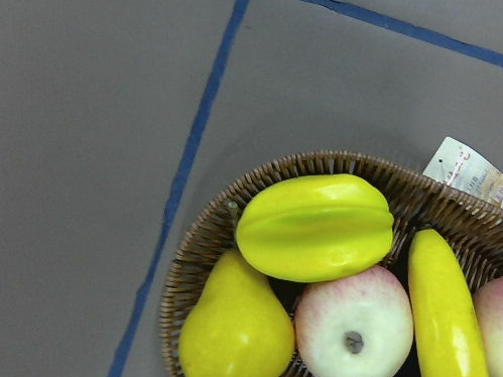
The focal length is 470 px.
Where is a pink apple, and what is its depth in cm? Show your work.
Pixel: (353, 321)
Opposite edges: (299, 348), (411, 317)
Span in the image = √((411 − 299)² + (348 − 317)²) = 116 px
Actual span ≈ 7.2 cm
Distance from the camera = focal length × actual span ÷ span in the image = 470 × 7.2 ÷ 116 = 29.2 cm
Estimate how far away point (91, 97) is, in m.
0.35
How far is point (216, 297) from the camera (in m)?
0.29
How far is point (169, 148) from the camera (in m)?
0.35
